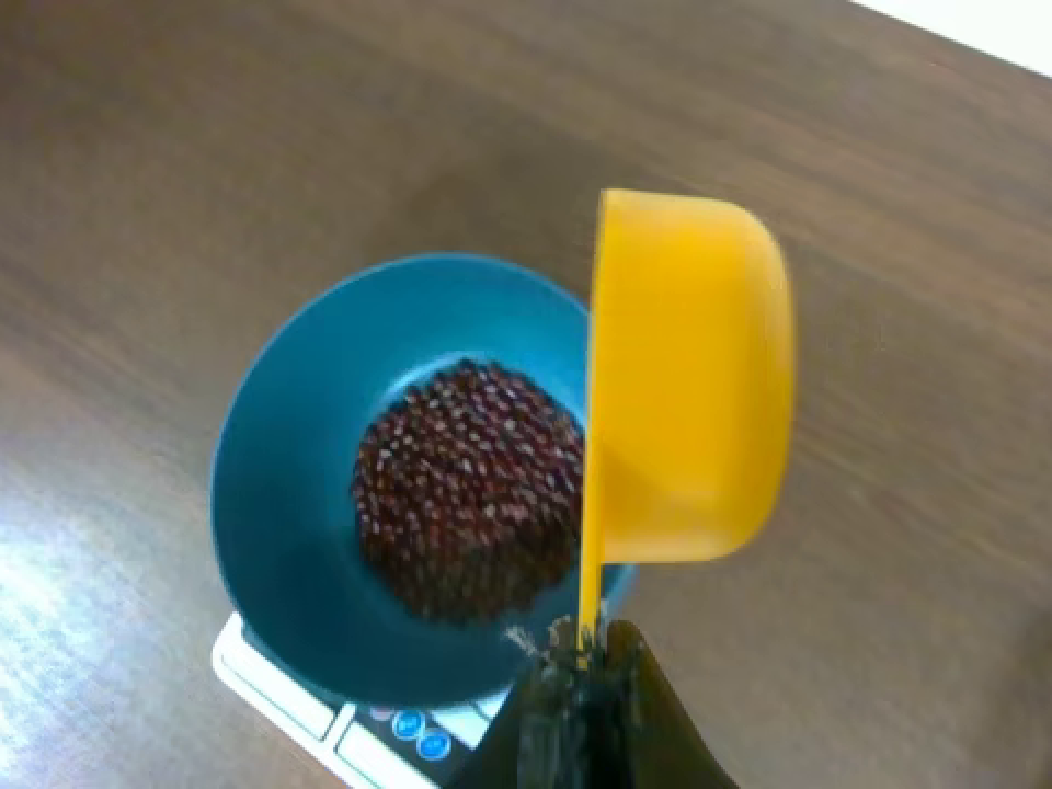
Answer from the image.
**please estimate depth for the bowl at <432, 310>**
30.3 cm

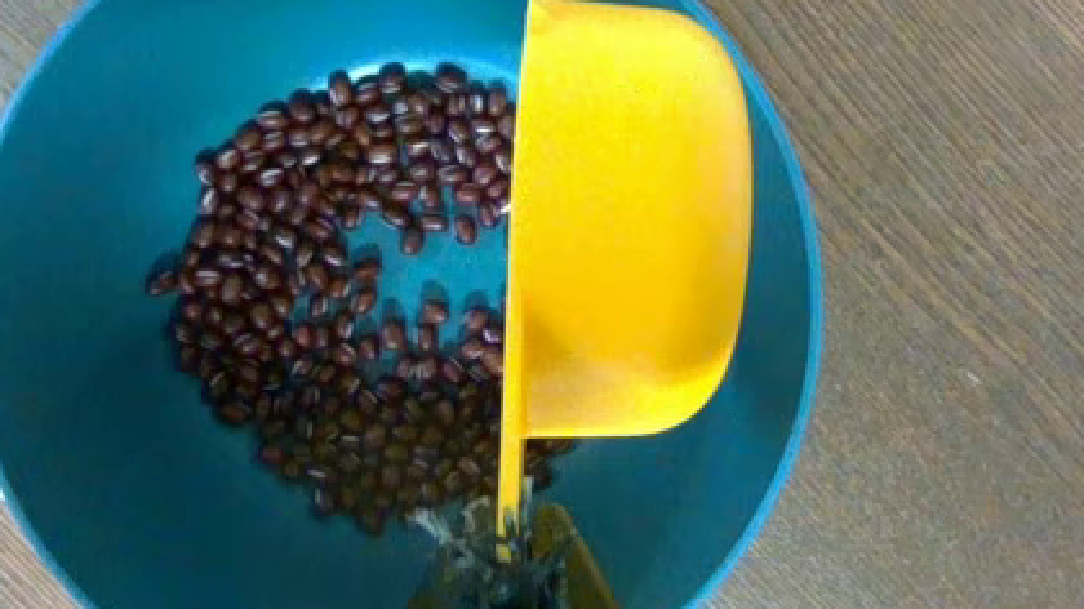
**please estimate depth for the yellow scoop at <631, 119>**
10.4 cm

